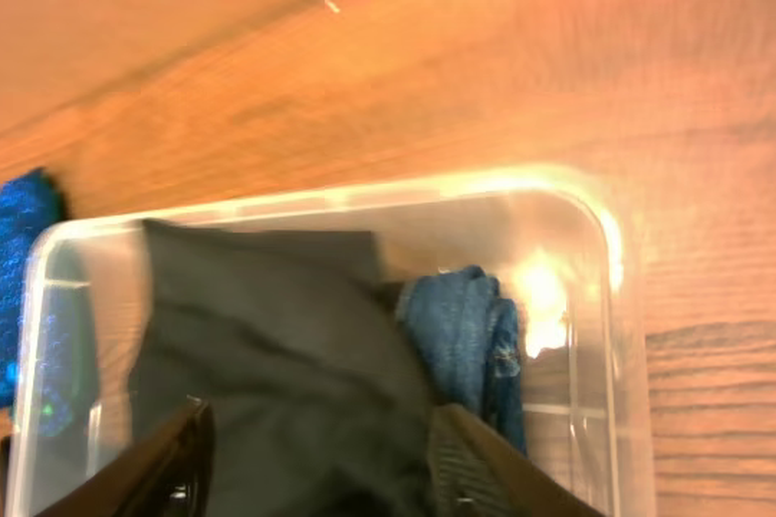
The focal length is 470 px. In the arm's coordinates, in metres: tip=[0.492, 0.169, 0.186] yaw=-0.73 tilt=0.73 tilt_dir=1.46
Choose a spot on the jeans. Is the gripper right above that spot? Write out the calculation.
Jeans: at (457, 318)
Spot straight below the gripper: (450, 375)
Error right in the picture ≈ 0.003 m
Error up in the picture ≈ 0.024 m
Picture right, in the arm's axes = (cos(yaw), sin(yaw)) = (cos(-0.73), sin(-0.73)) = (0.745, -0.667)
Picture up, in the arm's axes = (-sin(yaw), cos(yaw)) = (0.667, 0.745)
Move = error right · picture right + error up · picture up = 0.003 · (0.745, -0.667) + 0.024 · (0.667, 0.745) = (0.018, 0.016) m
Goal = tip + move = (0.492, 0.169) + (0.018, 0.016) = (0.510, 0.185) m
Length of the move = √(0.018² + 0.016²) = 0.024 m
Lined up (within 0.02 m)? 0.024 ≥ 0.02, so no
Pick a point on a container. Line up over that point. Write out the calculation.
Container: at (523, 221)
Spot straight below the gripper: (450, 375)
Error right in the picture ≈ 0.035 m
Error up in the picture ≈ 0.054 m
Picture right, in the arm's axes = (cos(yaw), sin(yaw)) = (cos(-0.73), sin(-0.73)) = (0.745, -0.667)
Picture up, in the arm's axes = (-sin(yaw), cos(yaw)) = (0.667, 0.745)
Move = error right · picture right + error up · picture up = 0.035 · (0.745, -0.667) + 0.054 · (0.667, 0.745) = (0.062, 0.017) m
Goal = tip + move = (0.492, 0.169) + (0.062, 0.017) = (0.554, 0.186) m
Length of the move = √(0.062² + 0.017²) = 0.064 m
Lined up before moving (within 0.02 m)? 0.064 ≥ 0.02, so no
